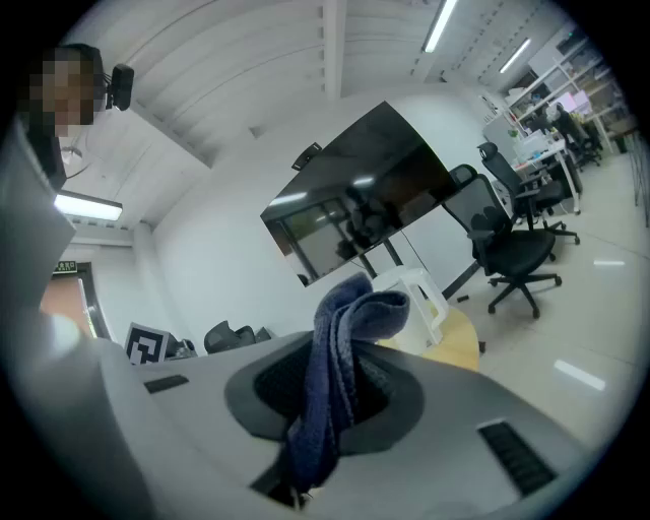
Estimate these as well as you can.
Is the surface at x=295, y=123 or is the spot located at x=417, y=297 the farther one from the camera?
The surface at x=295, y=123

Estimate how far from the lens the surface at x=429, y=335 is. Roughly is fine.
Approx. 1 ft

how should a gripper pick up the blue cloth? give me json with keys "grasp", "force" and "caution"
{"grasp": "pinch a thick fold of the fabric", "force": "light to moderate", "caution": "lift slowly so it doesn't snag on what it's draped over"}

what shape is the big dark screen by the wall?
it's a wide rectangle, though it looks tilted in this view.

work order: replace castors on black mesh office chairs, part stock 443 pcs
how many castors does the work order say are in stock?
443 pcs

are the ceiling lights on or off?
they're on

